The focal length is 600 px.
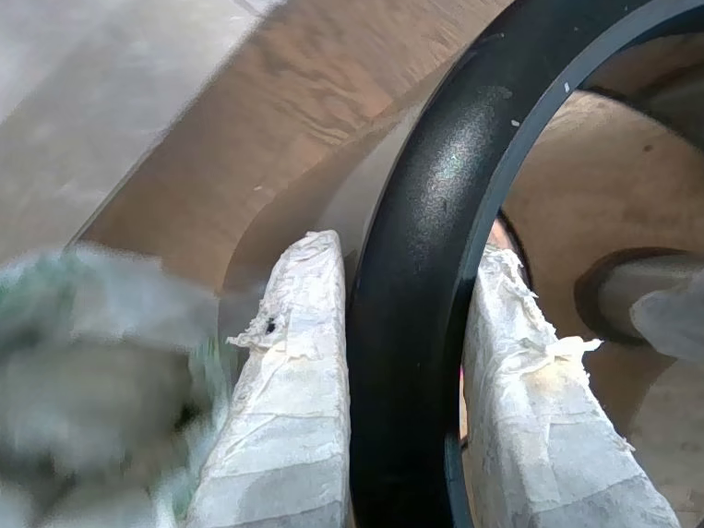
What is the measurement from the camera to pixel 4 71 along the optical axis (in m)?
0.738

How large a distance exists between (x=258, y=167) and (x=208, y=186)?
0.073 m

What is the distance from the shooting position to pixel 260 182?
0.808 meters

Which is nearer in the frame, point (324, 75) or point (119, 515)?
point (119, 515)

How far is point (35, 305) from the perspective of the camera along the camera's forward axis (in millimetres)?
437

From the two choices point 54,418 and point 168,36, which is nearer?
point 54,418

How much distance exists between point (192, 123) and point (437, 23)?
42.0 cm

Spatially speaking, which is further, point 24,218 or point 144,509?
point 24,218

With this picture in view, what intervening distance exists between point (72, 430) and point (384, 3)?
0.760 metres

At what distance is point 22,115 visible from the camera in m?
0.733

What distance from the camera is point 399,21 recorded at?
92.6 cm

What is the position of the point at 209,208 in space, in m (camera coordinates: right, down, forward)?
(-0.185, -0.073, 0.780)

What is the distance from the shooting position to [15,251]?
69.3 centimetres

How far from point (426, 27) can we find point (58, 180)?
0.581m

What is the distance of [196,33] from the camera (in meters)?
0.823

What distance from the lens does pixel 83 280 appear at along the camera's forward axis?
43.6 cm

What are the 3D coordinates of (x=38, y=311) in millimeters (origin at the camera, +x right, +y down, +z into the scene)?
(-234, 35, 441)
